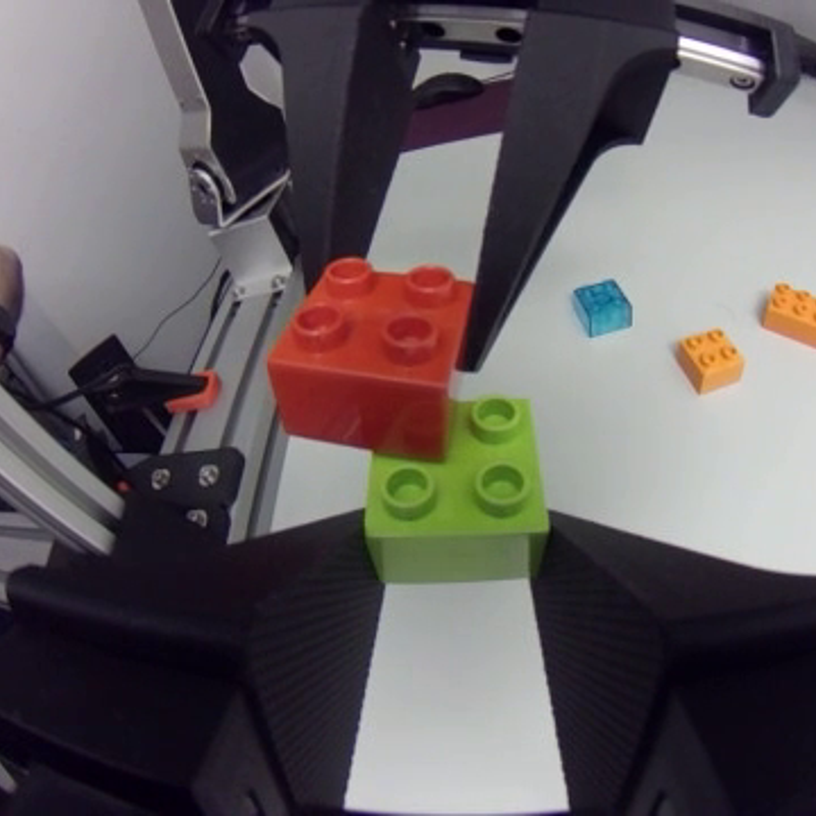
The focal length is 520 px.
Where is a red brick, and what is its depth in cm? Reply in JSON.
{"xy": [372, 359], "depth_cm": 8.8}
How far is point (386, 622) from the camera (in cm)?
24.2
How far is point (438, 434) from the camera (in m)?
0.094
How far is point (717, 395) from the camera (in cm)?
29.1
